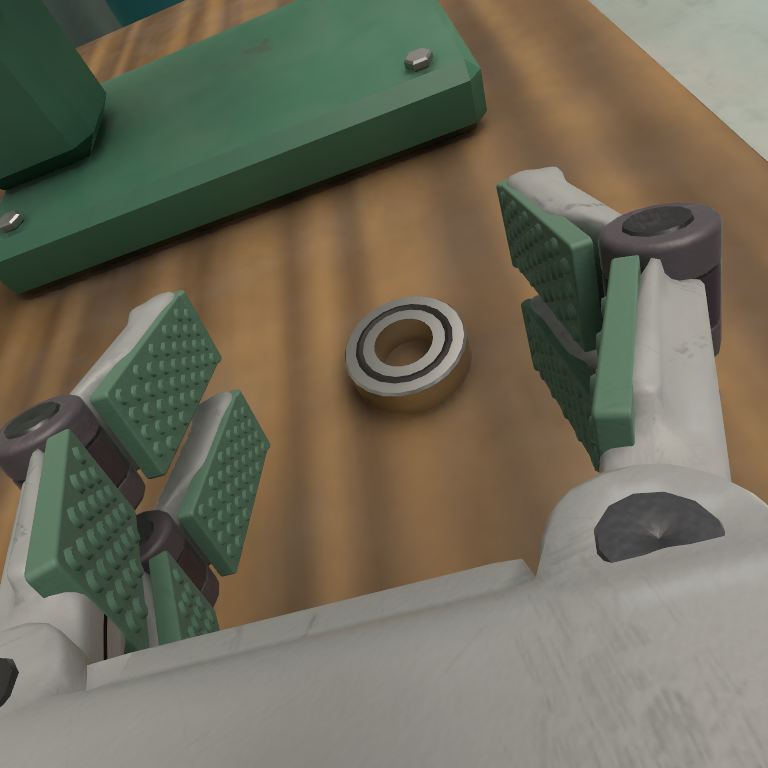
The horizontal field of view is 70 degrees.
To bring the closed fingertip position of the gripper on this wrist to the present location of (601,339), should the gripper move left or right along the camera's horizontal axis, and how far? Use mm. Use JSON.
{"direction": "right", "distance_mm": 27}

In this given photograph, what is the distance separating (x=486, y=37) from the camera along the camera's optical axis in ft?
1.25

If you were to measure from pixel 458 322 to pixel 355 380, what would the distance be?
0.157 feet

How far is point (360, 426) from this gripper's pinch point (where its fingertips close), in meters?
0.10

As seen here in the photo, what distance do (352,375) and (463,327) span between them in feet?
0.16

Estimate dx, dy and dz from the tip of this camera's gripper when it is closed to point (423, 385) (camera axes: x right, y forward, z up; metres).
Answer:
(0.018, 0.080, -0.008)

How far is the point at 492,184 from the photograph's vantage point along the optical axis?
0.947 ft

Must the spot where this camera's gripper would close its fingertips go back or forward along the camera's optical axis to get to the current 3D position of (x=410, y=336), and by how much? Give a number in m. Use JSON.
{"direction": "forward", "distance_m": 0.112}

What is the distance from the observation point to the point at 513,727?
0.03 meters

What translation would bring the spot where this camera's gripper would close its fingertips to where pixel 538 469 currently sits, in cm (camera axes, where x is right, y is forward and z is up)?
(5.8, 6.4, -3.7)

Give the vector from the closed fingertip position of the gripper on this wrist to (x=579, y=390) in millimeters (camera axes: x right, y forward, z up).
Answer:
(41, -24, -8)

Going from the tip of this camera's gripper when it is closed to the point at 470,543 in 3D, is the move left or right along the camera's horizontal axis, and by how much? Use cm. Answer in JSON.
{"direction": "right", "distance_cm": 3.3}

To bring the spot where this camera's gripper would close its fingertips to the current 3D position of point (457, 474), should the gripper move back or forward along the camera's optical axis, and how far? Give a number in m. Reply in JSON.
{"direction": "forward", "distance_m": 0.072}

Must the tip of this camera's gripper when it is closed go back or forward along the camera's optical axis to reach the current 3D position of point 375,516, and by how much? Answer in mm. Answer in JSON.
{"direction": "forward", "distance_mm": 72}

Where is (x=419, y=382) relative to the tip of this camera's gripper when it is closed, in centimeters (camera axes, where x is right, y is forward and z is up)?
(1.7, 8.2, -0.6)

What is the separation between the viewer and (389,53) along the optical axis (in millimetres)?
320

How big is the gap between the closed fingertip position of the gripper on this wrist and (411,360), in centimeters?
11.0

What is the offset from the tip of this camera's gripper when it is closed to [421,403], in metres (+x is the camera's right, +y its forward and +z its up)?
(0.018, 0.087, -0.015)

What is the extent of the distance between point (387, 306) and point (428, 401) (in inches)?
1.94

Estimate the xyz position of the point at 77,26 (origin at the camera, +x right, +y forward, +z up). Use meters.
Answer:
(-0.654, 1.171, 0.762)
